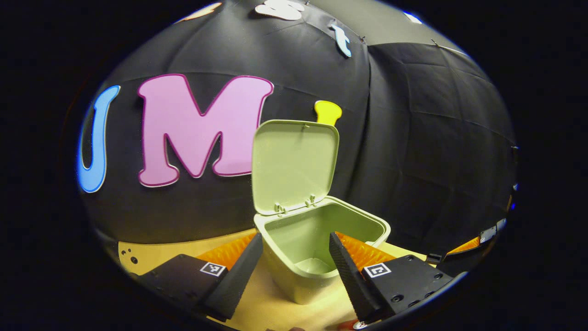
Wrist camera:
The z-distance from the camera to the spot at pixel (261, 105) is 0.39 m.
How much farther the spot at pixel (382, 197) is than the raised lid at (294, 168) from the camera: 0.44 m.
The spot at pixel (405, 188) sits 0.62 m from the camera.
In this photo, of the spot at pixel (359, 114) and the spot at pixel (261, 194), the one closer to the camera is the spot at pixel (261, 194).
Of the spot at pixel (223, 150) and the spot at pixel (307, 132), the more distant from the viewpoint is the spot at pixel (223, 150).
